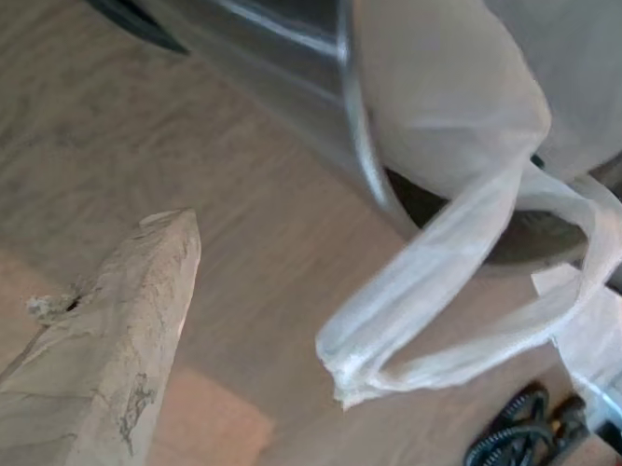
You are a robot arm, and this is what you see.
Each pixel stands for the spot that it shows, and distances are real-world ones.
Calculate the distance from the spot at (272, 348) to the spot at (411, 267). A straight line from the spot at (272, 348) to the spot at (411, 267) would be 50.1 cm long.
From the viewpoint of this shot, is the spot at (428, 404) under 40 cm away? No.
Measure the straight-line distance from the spot at (426, 249) to the spot at (428, 404). The spot at (426, 249) and the spot at (428, 404) sit about 78.1 cm from each other.
Taking the spot at (411, 267) as the closer one, how much farther is the spot at (362, 346)? Relative to the spot at (411, 267), the spot at (362, 346) is further back by 2.4 cm.
So is the spot at (355, 463) further from the camera than 53 cm, would you say? Yes.
Give the depth of the spot at (426, 249) relative to the camera. The estimated depth of the spot at (426, 249) from the camera is 14.5 cm.
Is the spot at (496, 173) nearer than 8 cm to the camera or not? No.
